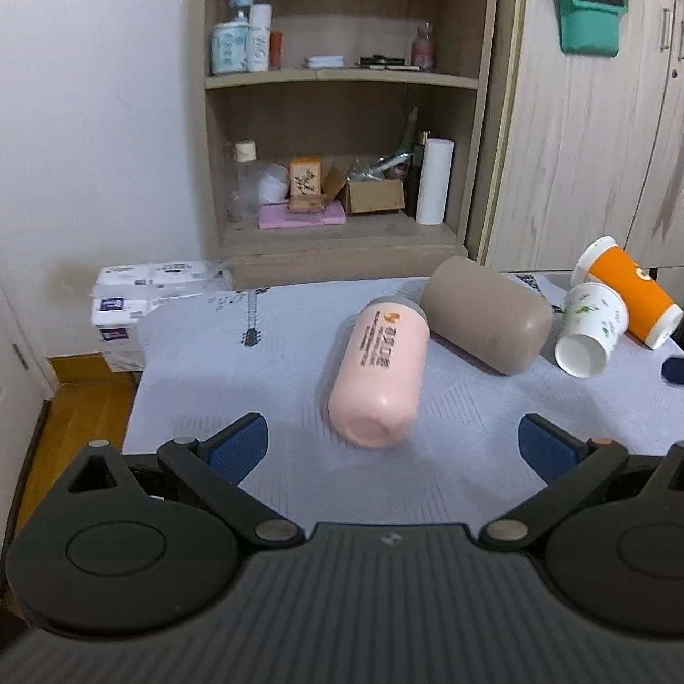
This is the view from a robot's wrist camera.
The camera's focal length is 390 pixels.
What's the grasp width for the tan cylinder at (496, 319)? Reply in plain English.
To grasp the tan cylinder at (496, 319), the gripper must open about 7.2 cm.

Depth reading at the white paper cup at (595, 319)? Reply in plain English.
The distance between the lens and the white paper cup at (595, 319) is 32.3 cm.

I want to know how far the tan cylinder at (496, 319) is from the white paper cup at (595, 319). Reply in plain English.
The tan cylinder at (496, 319) and the white paper cup at (595, 319) sit about 10.4 cm from each other.

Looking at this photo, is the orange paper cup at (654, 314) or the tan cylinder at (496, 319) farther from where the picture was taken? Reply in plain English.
Comparing the orange paper cup at (654, 314) with the tan cylinder at (496, 319), the object at greater depth is the orange paper cup.

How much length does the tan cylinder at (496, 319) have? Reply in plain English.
The span of the tan cylinder at (496, 319) along its longest direction is 11.2 cm.

